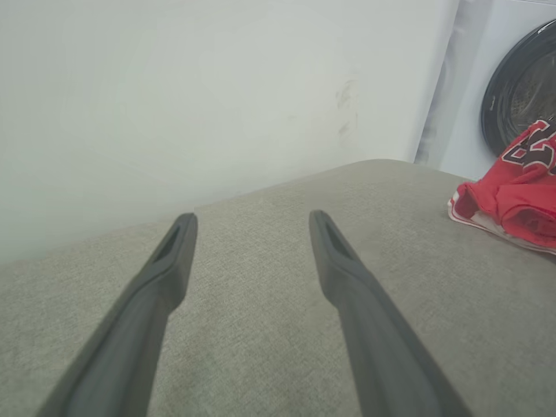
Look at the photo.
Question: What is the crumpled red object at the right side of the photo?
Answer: It is a red garment that looks like a sports jersey.

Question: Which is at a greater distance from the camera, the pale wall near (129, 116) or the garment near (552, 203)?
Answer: the pale wall

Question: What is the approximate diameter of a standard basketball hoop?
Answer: About 46 centimetres

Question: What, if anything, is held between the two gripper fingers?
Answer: Nothing

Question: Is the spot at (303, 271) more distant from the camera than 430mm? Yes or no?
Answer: no

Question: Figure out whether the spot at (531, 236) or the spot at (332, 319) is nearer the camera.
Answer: the spot at (332, 319)

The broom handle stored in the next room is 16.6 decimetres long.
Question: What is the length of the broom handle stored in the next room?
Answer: 16.6 decimetres

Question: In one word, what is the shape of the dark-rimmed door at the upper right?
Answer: Round

